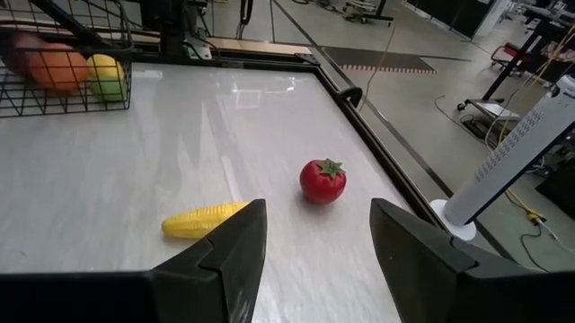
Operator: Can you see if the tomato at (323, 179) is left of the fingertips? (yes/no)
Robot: no
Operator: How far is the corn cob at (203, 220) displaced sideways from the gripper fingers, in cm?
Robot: left 11.9 centimetres
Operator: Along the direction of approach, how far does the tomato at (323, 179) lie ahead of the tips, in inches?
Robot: 11.8 inches
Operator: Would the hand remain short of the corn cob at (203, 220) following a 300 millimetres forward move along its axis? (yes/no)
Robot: no
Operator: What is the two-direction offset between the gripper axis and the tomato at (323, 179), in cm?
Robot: right 3.5 centimetres / down 12.0 centimetres
